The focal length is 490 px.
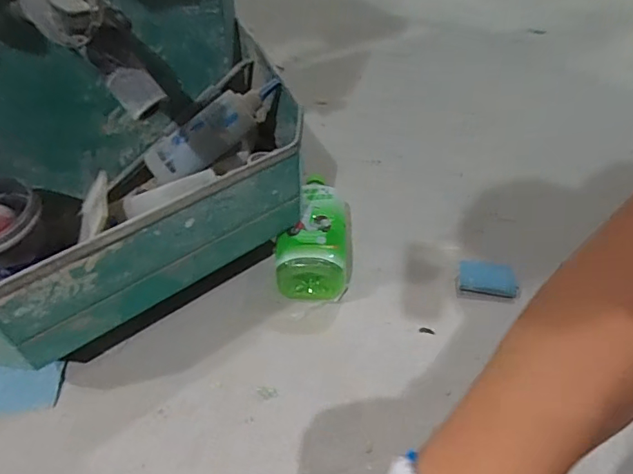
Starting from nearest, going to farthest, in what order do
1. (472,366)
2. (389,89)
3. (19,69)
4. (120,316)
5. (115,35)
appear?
(115,35) → (19,69) → (120,316) → (472,366) → (389,89)

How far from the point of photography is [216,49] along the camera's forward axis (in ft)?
1.823

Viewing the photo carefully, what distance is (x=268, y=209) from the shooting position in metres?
0.579

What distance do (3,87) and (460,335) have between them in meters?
0.566

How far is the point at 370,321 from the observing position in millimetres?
627

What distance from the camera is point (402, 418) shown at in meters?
0.540

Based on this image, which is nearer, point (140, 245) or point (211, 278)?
point (140, 245)

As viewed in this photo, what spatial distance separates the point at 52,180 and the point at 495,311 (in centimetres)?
56.1

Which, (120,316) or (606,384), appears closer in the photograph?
(606,384)

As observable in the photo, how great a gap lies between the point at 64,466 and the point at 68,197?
28.9 centimetres

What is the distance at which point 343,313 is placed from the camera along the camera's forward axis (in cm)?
63.1

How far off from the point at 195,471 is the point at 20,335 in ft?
0.704

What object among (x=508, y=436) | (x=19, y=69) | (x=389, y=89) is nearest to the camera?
(x=508, y=436)

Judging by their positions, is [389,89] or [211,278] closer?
[211,278]

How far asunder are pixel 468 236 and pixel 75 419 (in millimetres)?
577

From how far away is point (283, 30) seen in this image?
1160 millimetres

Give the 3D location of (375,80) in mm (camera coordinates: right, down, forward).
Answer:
(139, -367, 1145)

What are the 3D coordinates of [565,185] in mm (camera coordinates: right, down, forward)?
(433, -89, 848)

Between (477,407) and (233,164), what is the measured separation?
41.6 cm

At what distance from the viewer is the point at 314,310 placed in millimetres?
630

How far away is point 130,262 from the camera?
19.36 inches

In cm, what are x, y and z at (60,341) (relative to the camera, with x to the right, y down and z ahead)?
(-25.8, 10.6, 49.2)

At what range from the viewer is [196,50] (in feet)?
1.778
